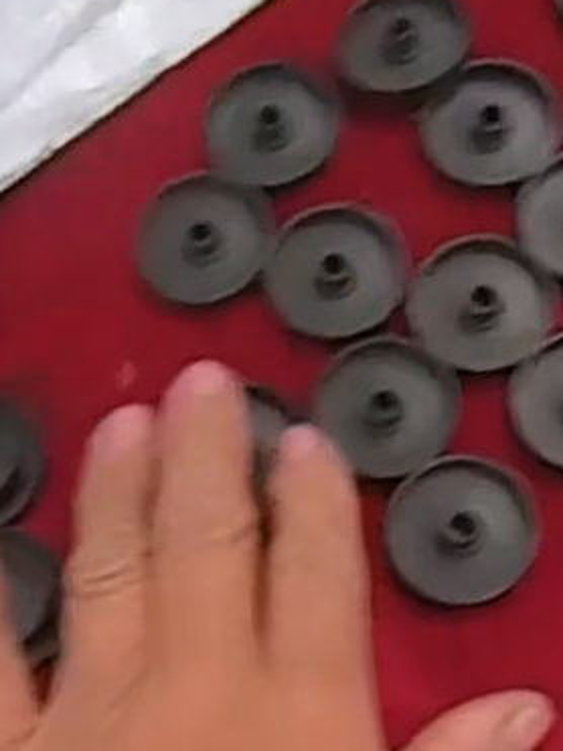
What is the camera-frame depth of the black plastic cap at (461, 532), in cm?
29.6
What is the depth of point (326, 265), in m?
0.314
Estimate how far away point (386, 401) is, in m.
0.304
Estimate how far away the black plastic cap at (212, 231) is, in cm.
31.9
